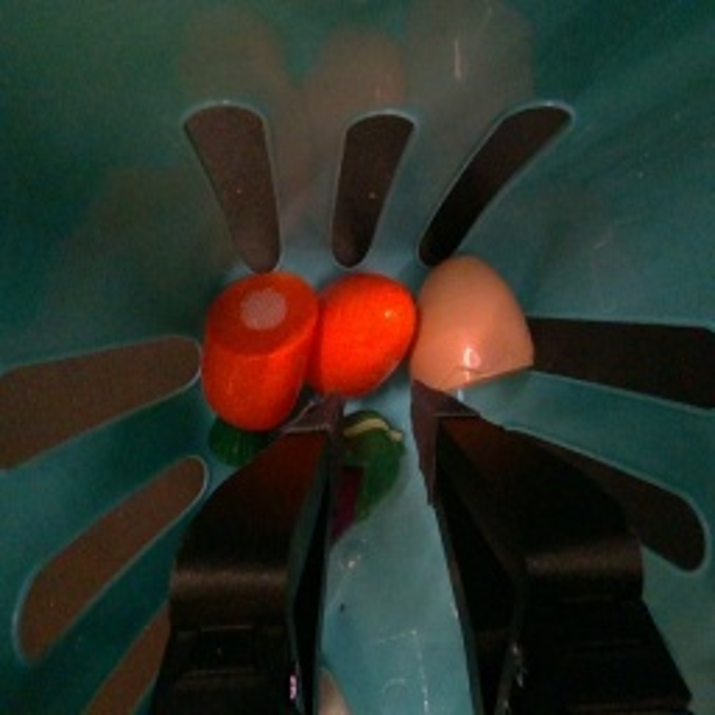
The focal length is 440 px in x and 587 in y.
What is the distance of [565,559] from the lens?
0.231 feet

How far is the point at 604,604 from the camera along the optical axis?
0.231ft

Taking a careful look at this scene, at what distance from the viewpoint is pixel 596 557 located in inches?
2.78

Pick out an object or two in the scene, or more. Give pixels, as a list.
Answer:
- eggshell (473, 325)

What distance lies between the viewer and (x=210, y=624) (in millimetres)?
70

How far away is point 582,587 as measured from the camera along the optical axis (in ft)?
0.231
